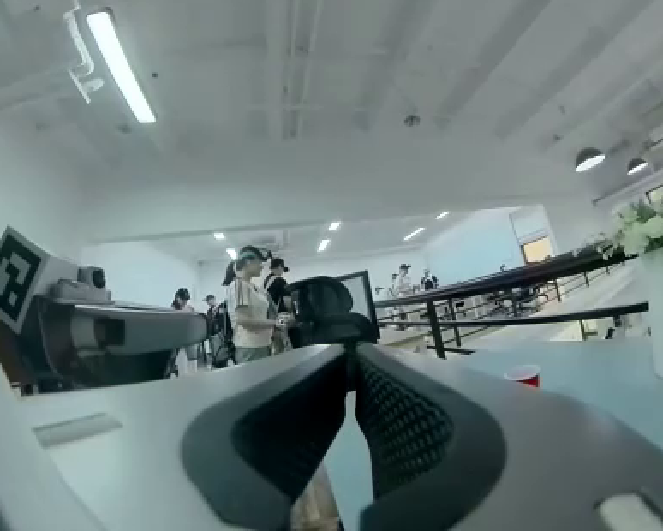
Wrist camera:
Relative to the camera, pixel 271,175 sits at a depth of 338 centimetres.
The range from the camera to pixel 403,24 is 197 centimetres.
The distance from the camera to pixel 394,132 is 373 centimetres.
